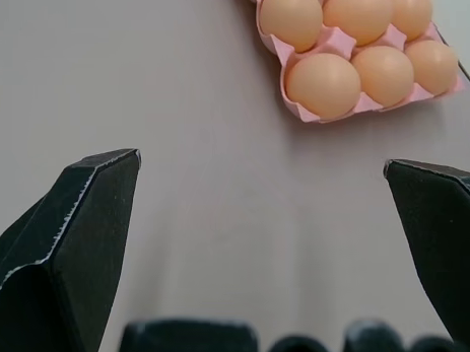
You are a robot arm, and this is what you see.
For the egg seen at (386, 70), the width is 0.03 m.
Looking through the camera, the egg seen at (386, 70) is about 0.24 m away.
